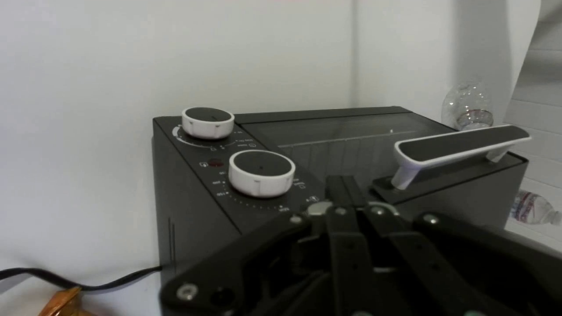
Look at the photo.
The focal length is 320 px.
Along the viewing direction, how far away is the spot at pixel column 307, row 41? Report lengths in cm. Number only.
36.9
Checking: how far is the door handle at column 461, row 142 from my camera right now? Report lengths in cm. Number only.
25.6
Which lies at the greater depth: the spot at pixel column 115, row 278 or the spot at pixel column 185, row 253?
spot at pixel column 115, row 278
